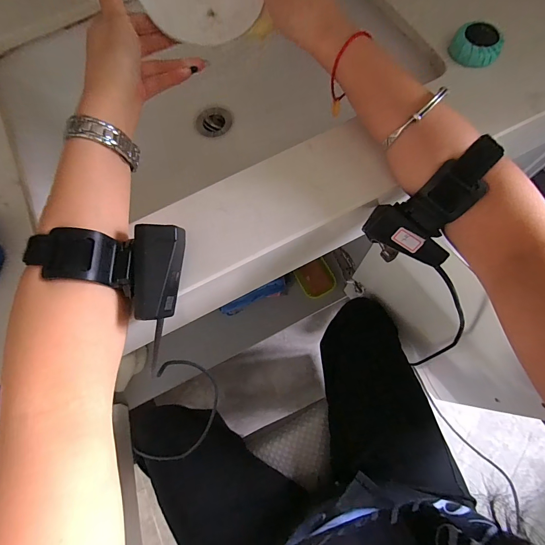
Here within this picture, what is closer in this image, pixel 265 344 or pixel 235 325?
pixel 235 325

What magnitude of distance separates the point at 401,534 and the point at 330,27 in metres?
0.367

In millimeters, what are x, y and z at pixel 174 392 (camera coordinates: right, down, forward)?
(-319, 392, 1035)

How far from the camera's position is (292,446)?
0.553 m

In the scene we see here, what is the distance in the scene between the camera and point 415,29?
0.330 m

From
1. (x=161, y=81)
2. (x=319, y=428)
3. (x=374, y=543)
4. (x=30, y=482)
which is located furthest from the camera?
(x=319, y=428)

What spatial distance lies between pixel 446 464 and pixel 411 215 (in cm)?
44.2

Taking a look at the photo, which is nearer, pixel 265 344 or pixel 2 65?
pixel 2 65

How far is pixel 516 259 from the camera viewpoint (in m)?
0.220

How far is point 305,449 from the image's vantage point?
0.549 meters

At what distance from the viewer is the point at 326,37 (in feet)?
0.805

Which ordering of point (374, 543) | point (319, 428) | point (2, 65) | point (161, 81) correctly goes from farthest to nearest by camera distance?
1. point (319, 428)
2. point (2, 65)
3. point (161, 81)
4. point (374, 543)

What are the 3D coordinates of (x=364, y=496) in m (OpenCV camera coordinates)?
(0.115, 0.281, 0.397)

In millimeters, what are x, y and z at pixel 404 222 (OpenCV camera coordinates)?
(109, -41, 262)

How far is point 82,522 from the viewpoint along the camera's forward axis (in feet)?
0.532

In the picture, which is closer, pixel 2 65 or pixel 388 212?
pixel 388 212

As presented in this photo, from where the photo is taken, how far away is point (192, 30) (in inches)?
12.04

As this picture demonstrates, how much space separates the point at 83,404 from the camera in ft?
0.676

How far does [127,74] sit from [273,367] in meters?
0.929

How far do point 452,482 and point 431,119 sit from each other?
1.687 feet

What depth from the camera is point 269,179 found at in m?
0.287

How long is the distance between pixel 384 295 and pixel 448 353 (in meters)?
0.148

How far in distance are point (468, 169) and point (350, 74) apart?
11.5 centimetres
